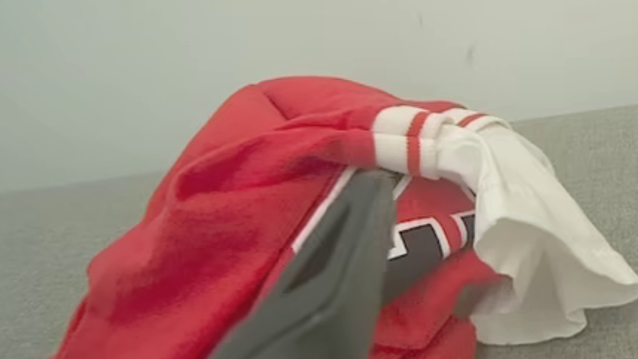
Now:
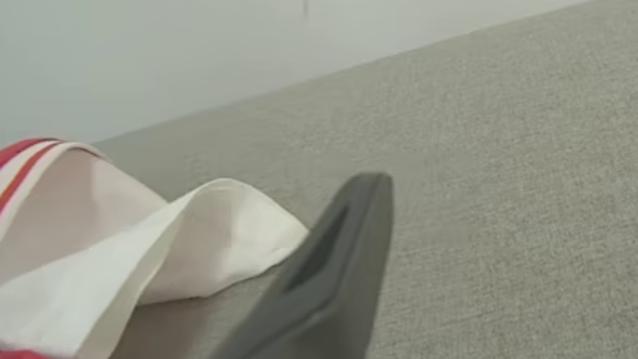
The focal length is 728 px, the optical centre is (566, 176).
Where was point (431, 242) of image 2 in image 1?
[623, 320]
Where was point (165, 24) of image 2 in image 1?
[347, 56]
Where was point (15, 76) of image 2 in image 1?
[206, 84]
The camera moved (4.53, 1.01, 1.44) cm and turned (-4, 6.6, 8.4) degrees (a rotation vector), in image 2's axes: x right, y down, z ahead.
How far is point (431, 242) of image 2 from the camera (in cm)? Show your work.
Same point in image 1: (623, 320)
Lens distortion: small
With the camera's turn undone = (623, 320) rotated by (4, -6.6, -8.4) degrees = (556, 264)
Disparity in x = 556 - 431 = 125 px
Pixels from centre = 556 - 566 = -10 px
Depth = (focal length × move right - pixels from centre × move ahead) / disparity = (728 × 4.53 - (-10) × 1.44) / 125 = (3297.84 - (-14.4)) / 125 = 3312.24 / 125 = 26.5 cm
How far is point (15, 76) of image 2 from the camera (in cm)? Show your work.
Same point in image 1: (206, 84)
Lens distortion: too large to triangulate
Depth by eye ≈ 57.4 cm
